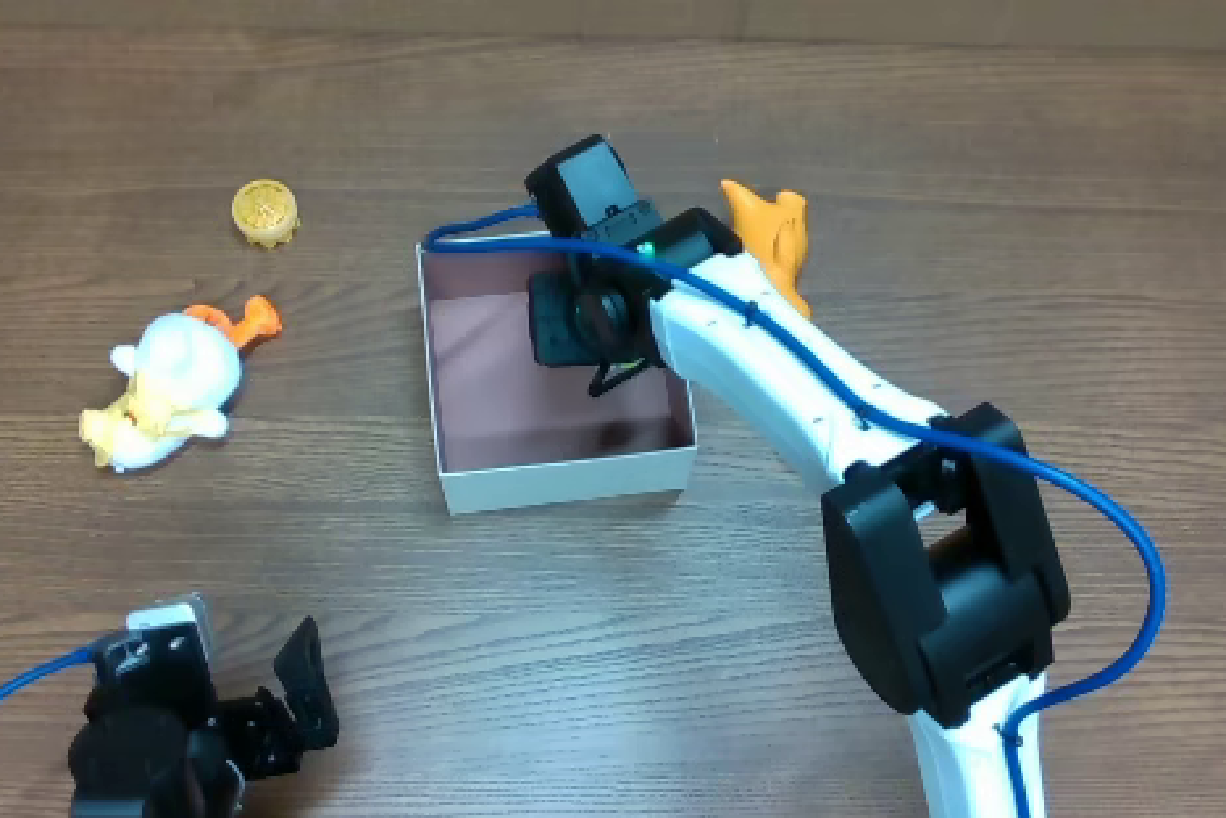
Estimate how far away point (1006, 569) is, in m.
0.549
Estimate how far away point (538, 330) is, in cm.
83.6
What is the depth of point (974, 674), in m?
0.553
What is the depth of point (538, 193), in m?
0.745
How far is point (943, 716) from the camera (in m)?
0.558
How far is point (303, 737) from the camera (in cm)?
75.0
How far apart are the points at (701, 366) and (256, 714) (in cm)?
33.1
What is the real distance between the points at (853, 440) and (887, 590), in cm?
7.0
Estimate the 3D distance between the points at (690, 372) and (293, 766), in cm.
34.2
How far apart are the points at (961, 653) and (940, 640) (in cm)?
1.2
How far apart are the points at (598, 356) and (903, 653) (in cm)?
37.9
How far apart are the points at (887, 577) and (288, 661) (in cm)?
37.8
